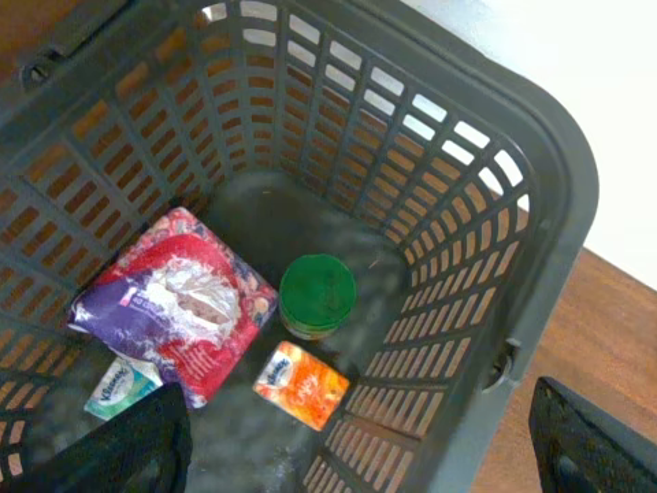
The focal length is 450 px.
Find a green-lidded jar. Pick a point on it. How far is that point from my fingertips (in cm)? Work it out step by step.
Where the fingertips would meet: at (359, 405), depth ≈ 9.5 cm
Green-lidded jar: at (316, 285), depth ≈ 38.2 cm
Forward = object depth − fingertip depth = 38.2 − 9.5 = 28.7 cm
Right of the fingertips ≈ -3.9 cm
Down from the fingertips ≈ -0.1 cm
Distance = √(forward² + right² + down²) = √(28.7² + (-3.9)² + (-0.1)²) = 29.0 cm
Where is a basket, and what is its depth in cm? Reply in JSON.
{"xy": [301, 117], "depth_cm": 38.0}
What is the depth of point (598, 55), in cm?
36.8
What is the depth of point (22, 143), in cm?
23.3
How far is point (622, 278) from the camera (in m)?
0.58
